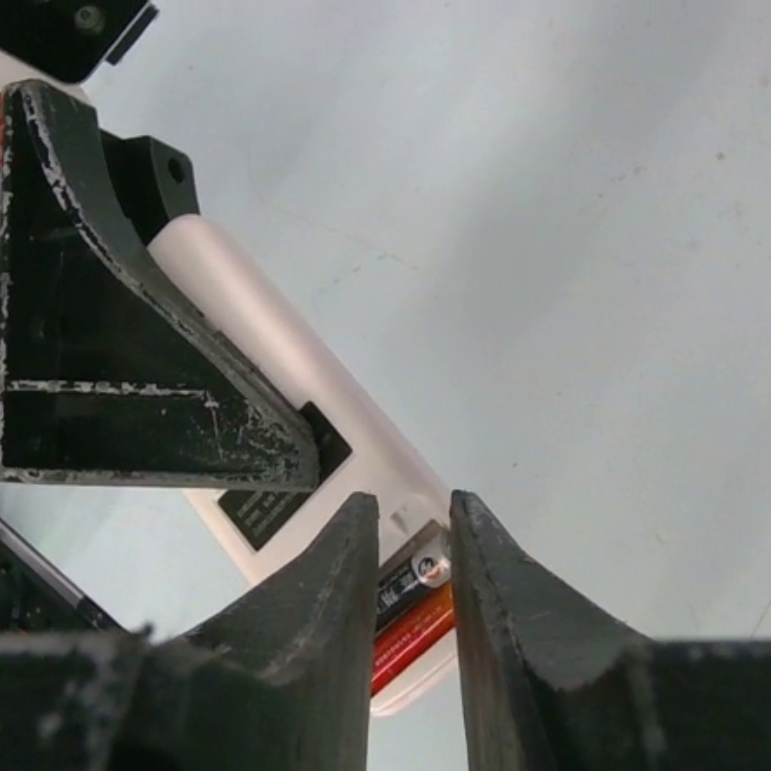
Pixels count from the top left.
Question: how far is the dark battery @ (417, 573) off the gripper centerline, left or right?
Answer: Right by 0.1 centimeters.

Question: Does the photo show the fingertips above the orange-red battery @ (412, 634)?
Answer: Yes.

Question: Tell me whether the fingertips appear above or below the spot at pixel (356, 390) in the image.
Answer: Below.

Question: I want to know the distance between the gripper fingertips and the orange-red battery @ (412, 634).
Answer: About 3.9 centimeters.

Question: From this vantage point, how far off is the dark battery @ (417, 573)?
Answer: About 17.0 centimeters.

